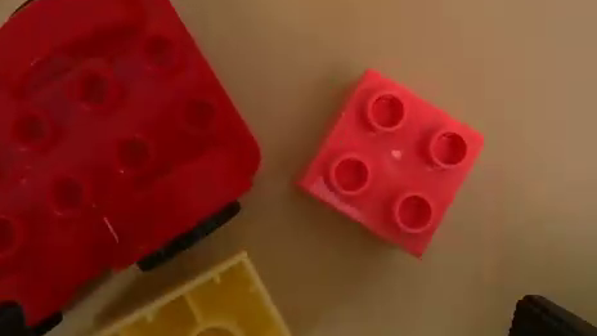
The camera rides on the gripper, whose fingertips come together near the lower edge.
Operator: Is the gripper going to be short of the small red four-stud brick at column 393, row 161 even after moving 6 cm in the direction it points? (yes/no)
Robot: no
